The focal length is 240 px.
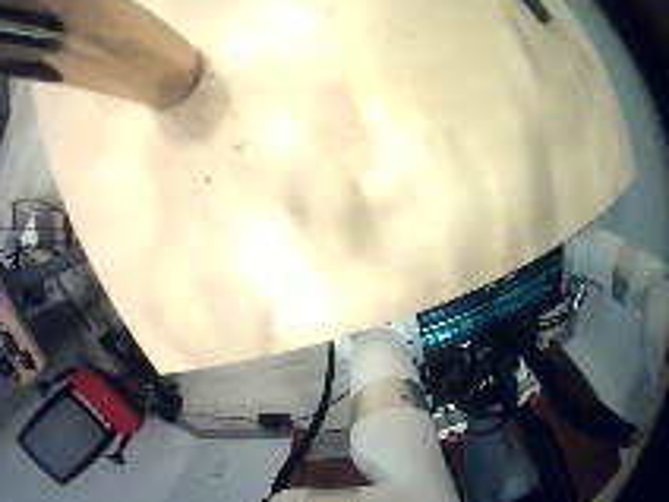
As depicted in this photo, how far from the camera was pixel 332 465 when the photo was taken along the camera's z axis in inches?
46.68

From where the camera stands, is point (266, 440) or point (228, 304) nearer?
point (228, 304)

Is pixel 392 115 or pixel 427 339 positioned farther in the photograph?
pixel 427 339

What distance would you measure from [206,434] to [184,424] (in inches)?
9.04

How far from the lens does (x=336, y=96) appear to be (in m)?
0.247

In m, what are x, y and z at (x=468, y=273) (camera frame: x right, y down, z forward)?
(0.184, 0.027, 0.316)

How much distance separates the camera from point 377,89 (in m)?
0.248

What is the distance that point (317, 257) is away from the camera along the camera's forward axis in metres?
0.299

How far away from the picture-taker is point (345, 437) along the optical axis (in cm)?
134.1

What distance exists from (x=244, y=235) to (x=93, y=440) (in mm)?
1685

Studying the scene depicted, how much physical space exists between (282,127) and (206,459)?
2024 millimetres

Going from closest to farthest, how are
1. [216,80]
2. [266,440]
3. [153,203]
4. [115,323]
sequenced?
1. [216,80]
2. [153,203]
3. [115,323]
4. [266,440]

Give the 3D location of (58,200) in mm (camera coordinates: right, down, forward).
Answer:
(-1787, -396, 840)

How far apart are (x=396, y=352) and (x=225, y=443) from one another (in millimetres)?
1851

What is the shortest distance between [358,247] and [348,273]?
3.5 centimetres

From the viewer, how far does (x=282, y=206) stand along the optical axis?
0.278 meters

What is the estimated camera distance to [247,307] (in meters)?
0.316

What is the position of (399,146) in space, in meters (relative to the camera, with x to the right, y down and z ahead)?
(0.079, -0.117, 0.268)

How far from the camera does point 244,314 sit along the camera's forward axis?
1.043 feet

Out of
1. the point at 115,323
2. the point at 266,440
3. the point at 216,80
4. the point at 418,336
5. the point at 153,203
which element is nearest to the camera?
the point at 216,80

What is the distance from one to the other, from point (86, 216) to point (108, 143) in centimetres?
13.9

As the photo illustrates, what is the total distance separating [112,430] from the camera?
71.6 centimetres

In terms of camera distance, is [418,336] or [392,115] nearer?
[392,115]
